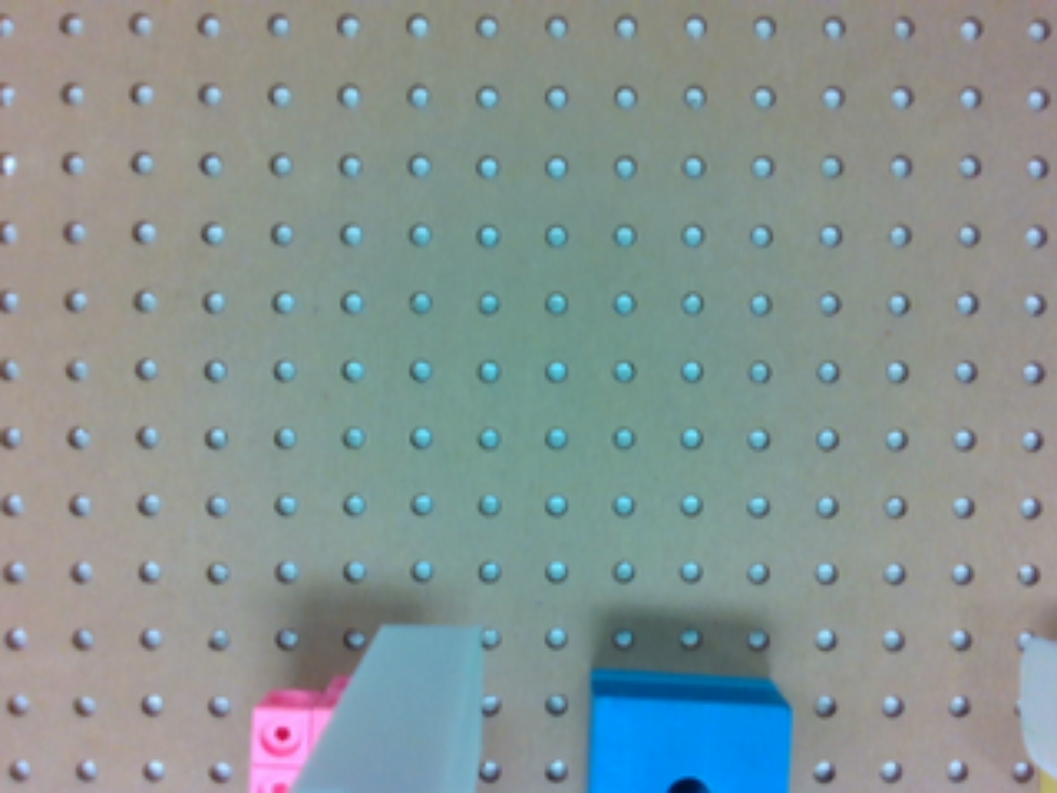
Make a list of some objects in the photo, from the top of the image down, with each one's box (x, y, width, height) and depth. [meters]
blue plastic block: [588, 671, 205, 122], 0.344 m
pink toy brick: [251, 674, 99, 119], 0.337 m

